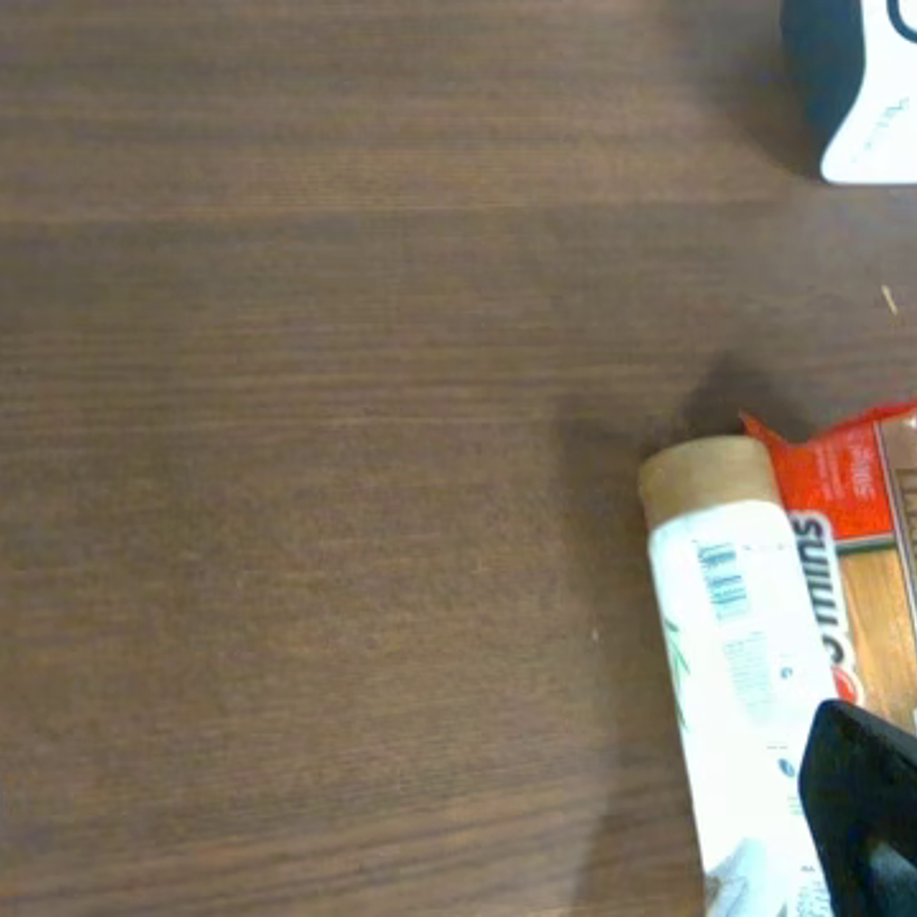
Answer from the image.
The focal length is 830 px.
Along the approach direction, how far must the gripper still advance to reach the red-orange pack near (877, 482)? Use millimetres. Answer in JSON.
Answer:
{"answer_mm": 190}
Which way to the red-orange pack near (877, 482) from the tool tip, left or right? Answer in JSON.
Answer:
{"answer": "right"}
